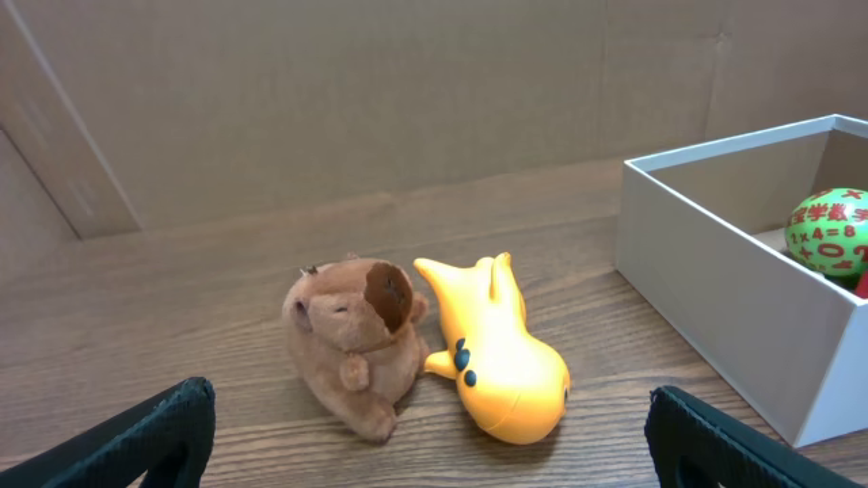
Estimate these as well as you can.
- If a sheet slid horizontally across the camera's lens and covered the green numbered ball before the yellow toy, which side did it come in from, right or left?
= right
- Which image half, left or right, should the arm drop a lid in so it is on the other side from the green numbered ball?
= left
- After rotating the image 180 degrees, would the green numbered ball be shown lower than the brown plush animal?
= yes
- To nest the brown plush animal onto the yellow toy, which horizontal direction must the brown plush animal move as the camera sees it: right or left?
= right
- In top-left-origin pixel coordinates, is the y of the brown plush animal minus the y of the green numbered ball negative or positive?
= positive
